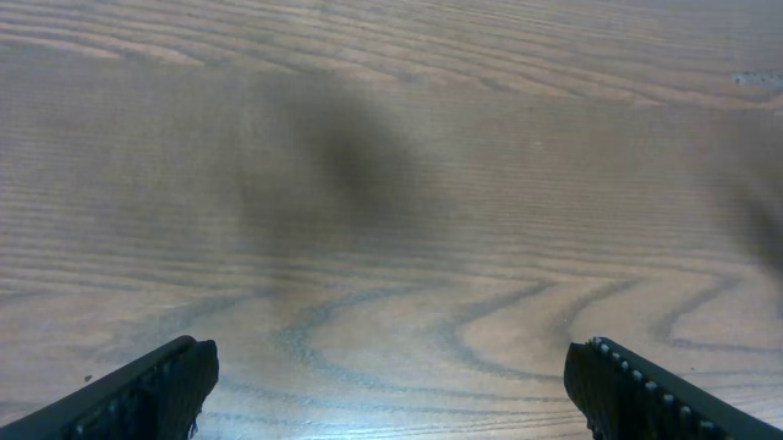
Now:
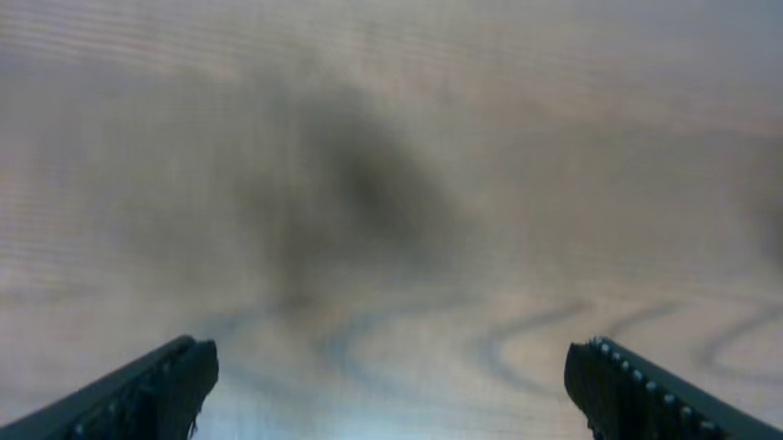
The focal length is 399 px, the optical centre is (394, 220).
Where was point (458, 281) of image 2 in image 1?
[423, 262]
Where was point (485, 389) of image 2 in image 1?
[450, 368]
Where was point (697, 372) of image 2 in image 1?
[657, 343]
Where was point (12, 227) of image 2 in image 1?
out of view
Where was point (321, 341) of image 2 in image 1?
[284, 327]
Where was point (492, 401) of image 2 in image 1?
[458, 379]
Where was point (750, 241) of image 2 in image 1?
[711, 215]
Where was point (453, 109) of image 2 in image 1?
[418, 85]
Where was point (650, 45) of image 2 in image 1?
[620, 17]
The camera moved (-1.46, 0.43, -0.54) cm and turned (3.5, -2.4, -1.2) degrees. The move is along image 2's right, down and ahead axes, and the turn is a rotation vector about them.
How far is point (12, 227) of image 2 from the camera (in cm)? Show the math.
Same point in image 1: out of view, so can't triangulate
Estimated depth: about 27.0 cm
